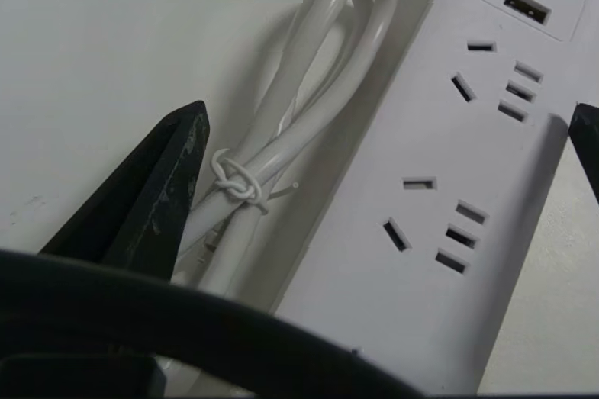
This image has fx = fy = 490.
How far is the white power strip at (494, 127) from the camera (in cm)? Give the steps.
Actual size ≈ 4.8 cm
Opposite edges: (392, 77), (559, 159)
Size in pixels = sqrt((559 - 392)^2 + (159 - 77)^2) = 186 px
Depth = focal length * actual size / size in pixels = 490 * 4.8 / 186 = 12.6 cm
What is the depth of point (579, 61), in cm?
13.7
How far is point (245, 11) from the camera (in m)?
0.163
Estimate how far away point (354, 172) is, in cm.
12.0
